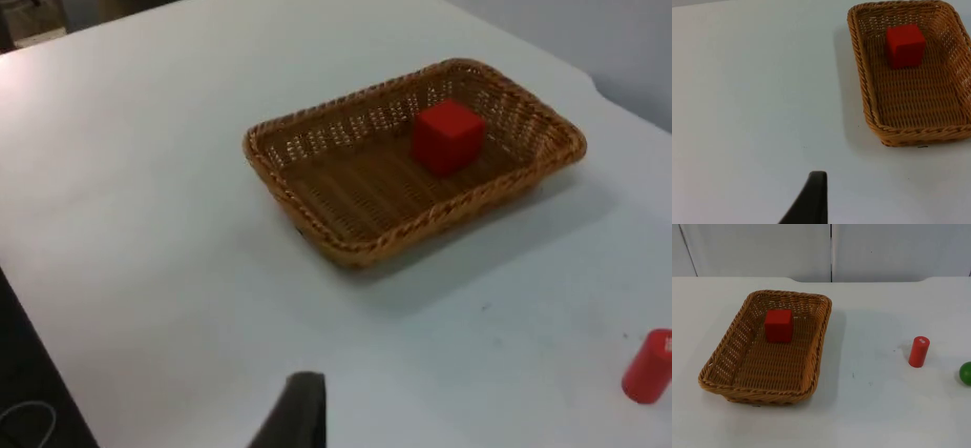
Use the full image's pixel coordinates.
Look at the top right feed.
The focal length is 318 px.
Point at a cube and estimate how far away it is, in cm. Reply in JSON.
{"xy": [906, 45], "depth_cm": 49.4}
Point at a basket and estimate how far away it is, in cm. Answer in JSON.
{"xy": [862, 78], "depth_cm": 45.2}
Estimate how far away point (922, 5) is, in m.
0.567
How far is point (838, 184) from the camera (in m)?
0.417
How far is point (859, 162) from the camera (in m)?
0.437
